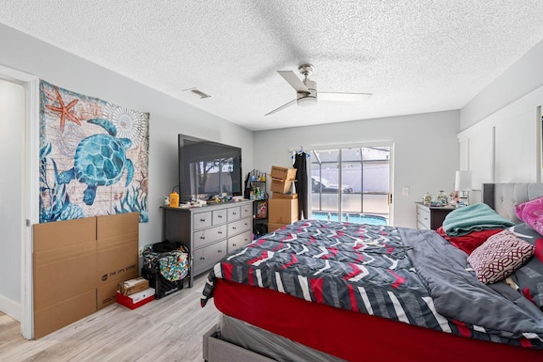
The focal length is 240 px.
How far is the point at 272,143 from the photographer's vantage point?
5187 millimetres

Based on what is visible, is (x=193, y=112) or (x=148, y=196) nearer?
(x=148, y=196)

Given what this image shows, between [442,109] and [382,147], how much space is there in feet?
3.39

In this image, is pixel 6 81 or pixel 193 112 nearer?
pixel 6 81

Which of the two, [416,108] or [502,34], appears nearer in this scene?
[502,34]

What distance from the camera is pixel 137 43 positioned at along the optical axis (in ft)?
6.60

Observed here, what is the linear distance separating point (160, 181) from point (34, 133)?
1.38 m

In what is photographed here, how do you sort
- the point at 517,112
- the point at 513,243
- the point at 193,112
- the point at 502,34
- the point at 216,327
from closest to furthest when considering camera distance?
the point at 513,243, the point at 216,327, the point at 502,34, the point at 517,112, the point at 193,112

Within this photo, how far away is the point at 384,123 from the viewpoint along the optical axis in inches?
171

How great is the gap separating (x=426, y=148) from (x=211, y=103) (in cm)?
360

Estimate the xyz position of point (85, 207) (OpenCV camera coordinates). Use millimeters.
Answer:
(-1840, 264, 2252)

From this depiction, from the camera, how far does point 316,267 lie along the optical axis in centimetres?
151

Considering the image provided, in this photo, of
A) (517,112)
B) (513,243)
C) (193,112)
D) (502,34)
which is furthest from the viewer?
(193,112)

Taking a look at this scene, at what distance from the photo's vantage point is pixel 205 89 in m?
3.03

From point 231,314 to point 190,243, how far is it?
5.08 ft

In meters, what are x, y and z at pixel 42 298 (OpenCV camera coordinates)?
(-1.92, 0.99, 1.87)

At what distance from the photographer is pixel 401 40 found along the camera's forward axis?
203 centimetres

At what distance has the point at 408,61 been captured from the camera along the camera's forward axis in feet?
7.75

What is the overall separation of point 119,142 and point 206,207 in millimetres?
1268

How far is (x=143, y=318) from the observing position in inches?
85.3

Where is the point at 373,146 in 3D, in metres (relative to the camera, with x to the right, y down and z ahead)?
(1.87, -0.63, 4.46)

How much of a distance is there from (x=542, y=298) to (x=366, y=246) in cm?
102

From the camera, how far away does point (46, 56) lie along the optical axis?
1.98m
